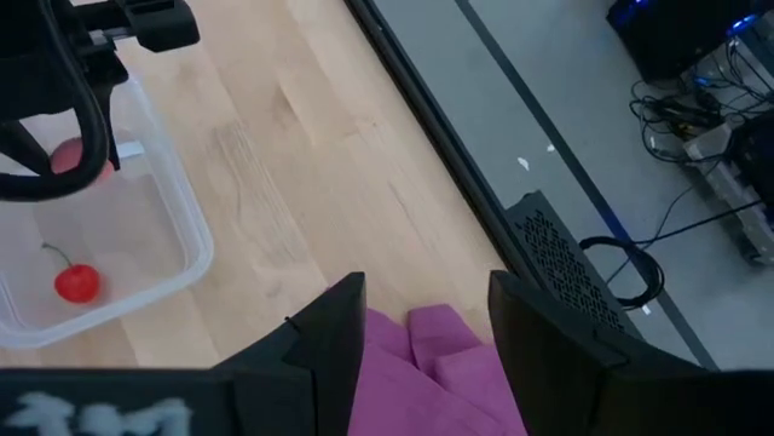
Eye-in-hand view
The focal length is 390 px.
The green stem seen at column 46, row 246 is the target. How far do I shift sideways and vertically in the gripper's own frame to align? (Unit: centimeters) Left: 25.0 centimeters and down: 5.6 centimeters
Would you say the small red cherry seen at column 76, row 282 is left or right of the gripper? Left
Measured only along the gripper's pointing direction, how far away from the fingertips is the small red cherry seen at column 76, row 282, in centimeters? 12.5 centimeters
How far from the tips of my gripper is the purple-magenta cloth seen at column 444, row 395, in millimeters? 200 millimeters
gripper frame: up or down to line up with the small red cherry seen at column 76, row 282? Down
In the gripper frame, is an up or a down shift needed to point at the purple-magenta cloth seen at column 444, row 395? Down
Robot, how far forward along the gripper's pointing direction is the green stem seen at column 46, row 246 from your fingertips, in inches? 5.9 inches
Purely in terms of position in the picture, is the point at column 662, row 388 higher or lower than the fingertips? Lower
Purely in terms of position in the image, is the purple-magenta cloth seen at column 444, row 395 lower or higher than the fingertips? Lower
